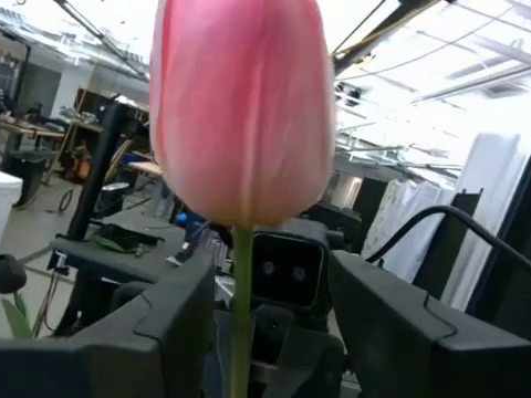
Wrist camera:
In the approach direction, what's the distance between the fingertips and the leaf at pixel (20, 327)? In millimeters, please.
233 mm
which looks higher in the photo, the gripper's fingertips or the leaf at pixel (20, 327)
the gripper's fingertips
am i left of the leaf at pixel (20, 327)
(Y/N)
N
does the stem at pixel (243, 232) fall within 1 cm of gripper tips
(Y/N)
N
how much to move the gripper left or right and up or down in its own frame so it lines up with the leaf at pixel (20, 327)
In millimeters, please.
left 262 mm / down 217 mm
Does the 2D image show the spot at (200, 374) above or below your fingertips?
below
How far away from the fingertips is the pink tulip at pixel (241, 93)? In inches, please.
2.2 in
